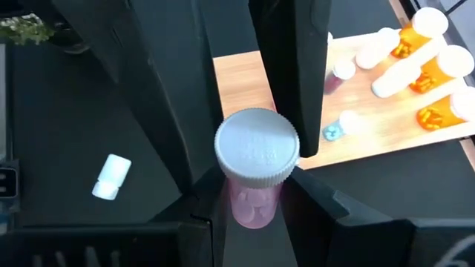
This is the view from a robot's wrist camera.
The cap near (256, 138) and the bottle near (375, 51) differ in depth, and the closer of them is the cap.
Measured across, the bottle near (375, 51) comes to 3.5 cm.
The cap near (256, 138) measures 2.6 cm across.
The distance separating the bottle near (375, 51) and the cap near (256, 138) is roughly 35.0 cm.
